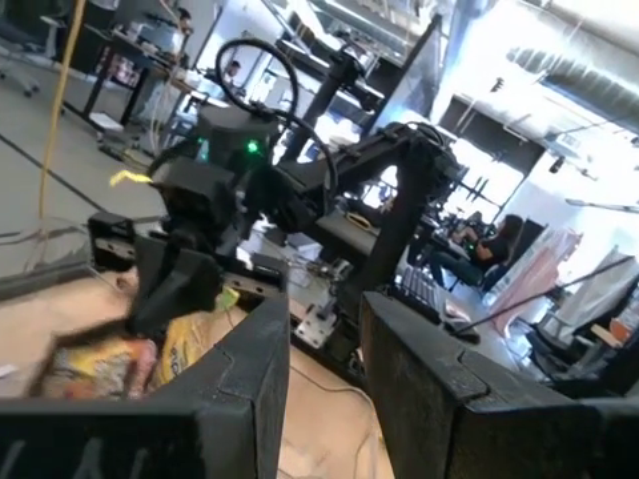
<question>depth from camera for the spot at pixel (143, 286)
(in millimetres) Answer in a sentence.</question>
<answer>From the viewpoint of this photo, the spot at pixel (143, 286) is 323mm away.</answer>
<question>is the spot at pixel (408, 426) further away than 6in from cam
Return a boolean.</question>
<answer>False</answer>
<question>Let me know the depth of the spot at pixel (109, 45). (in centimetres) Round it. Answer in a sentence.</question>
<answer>Measured from the camera, the spot at pixel (109, 45) is 417cm away.</answer>
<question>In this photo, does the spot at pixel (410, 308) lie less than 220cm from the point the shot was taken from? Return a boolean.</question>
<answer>True</answer>
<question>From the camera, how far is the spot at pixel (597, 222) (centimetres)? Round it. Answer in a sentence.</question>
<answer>Measured from the camera, the spot at pixel (597, 222) is 512cm away.</answer>
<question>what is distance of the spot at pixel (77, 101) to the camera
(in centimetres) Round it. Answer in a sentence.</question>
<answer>The estimated depth of the spot at pixel (77, 101) from the camera is 447cm.</answer>
